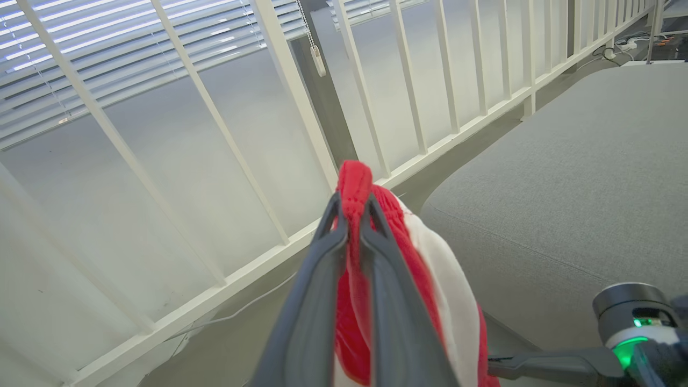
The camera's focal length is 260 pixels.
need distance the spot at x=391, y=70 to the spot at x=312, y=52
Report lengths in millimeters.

They're about 368 millimeters apart.

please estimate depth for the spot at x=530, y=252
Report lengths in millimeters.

425 millimeters from the camera.

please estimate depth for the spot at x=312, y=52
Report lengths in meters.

It's about 0.765 meters away.

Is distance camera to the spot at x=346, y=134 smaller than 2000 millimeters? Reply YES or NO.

YES

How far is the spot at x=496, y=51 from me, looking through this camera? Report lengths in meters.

The camera is 1.177 meters from the spot at x=496, y=51.

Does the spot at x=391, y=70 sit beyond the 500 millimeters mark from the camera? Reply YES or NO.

YES

